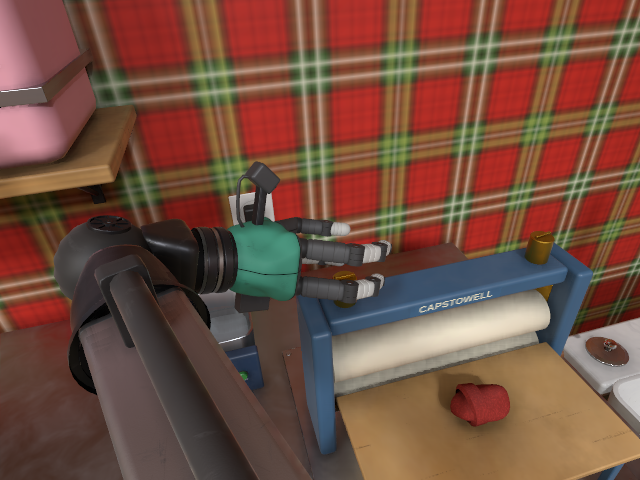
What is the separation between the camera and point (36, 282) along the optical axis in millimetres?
785

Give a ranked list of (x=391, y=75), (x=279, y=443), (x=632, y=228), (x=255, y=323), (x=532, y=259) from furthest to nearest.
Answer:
1. (x=632, y=228)
2. (x=255, y=323)
3. (x=391, y=75)
4. (x=532, y=259)
5. (x=279, y=443)

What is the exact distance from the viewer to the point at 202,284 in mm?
349

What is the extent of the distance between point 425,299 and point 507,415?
0.17 m

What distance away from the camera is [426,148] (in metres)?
0.85

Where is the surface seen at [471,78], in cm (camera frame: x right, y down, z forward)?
(28.9, -30.8, 79.7)

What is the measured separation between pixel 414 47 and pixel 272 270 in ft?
1.86

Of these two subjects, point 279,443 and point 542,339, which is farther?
point 542,339

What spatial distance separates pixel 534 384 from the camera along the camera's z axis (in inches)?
20.90

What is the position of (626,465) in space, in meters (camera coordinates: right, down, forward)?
(0.406, 0.299, 0.553)

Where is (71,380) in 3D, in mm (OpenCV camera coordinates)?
(-424, 240, 712)

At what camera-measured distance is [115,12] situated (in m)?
0.60

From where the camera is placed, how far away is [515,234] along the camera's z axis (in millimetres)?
1052

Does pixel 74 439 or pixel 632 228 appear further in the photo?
pixel 632 228

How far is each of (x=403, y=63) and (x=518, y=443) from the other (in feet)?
2.02

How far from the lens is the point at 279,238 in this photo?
0.37 meters

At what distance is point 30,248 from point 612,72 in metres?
1.20

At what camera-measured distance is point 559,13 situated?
0.77m

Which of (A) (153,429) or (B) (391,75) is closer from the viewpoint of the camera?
(A) (153,429)

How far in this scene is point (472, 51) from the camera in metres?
0.77

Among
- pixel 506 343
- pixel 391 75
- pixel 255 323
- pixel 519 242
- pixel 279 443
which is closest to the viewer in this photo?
pixel 279 443

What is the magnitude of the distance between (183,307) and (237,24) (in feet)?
1.82

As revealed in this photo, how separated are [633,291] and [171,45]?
148.1 centimetres
